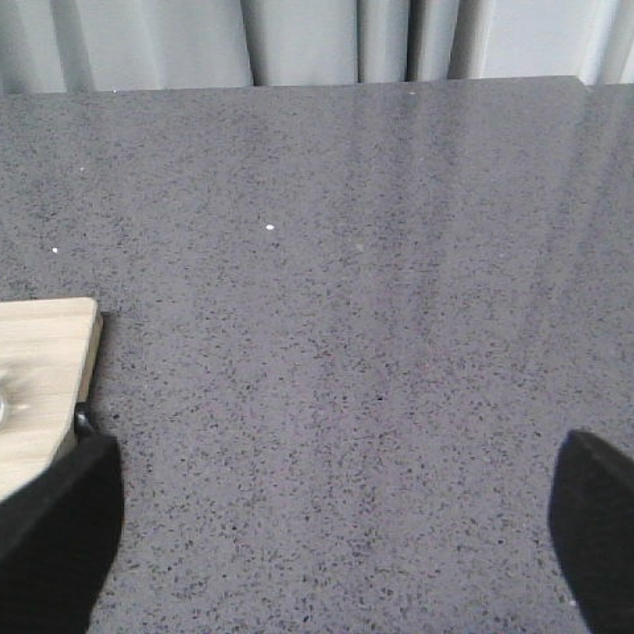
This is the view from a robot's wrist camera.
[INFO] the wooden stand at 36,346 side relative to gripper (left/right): left
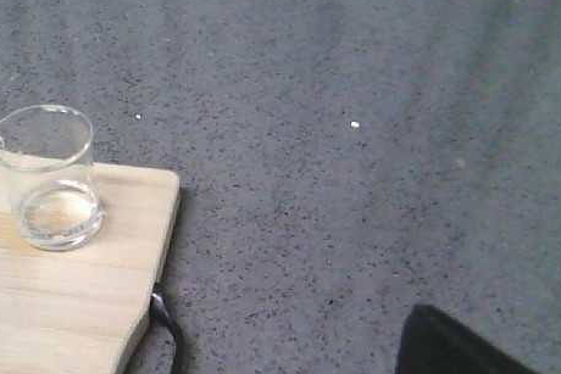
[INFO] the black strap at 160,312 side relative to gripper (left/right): left
